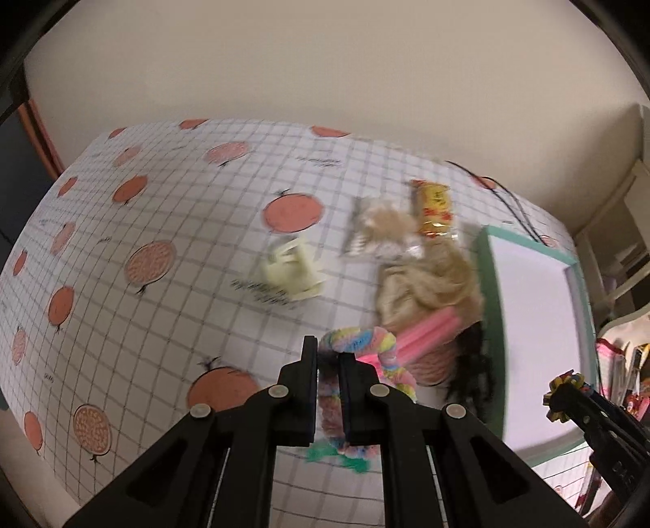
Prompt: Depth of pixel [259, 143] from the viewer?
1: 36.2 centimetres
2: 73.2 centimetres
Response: 1

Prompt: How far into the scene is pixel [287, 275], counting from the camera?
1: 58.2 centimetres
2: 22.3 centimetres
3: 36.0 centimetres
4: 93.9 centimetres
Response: 2

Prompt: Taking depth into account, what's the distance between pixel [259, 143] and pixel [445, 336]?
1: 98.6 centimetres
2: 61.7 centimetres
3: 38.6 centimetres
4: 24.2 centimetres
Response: 3

